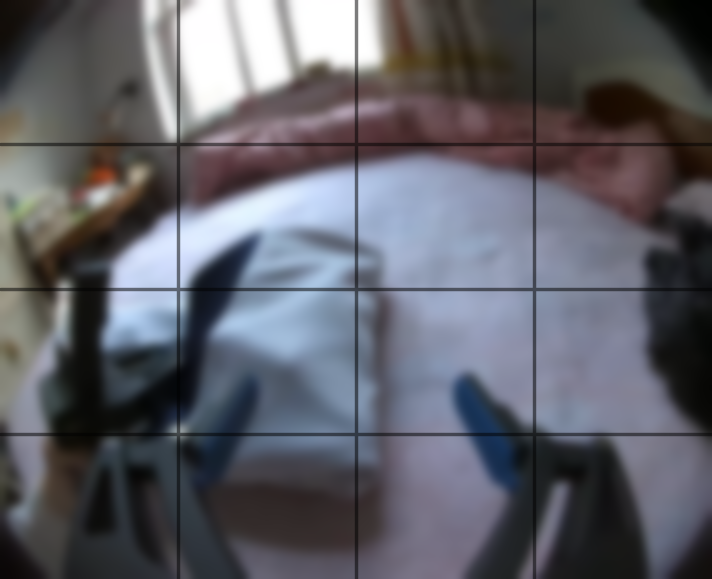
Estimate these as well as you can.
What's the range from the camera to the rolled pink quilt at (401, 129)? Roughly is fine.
80 cm
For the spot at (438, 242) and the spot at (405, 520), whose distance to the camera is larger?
the spot at (438, 242)
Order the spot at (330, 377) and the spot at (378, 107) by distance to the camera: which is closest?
the spot at (330, 377)
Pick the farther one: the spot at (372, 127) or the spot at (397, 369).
the spot at (372, 127)
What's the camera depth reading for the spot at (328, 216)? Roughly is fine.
48 cm
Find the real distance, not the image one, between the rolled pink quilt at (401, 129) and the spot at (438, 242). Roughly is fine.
68 cm
